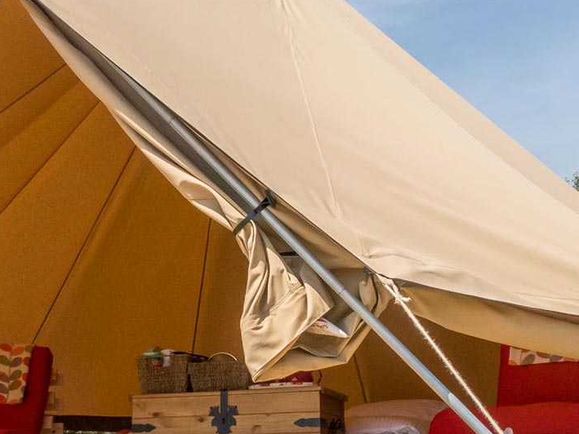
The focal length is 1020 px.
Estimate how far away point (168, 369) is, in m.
4.469
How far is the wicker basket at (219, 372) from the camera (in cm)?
437.1
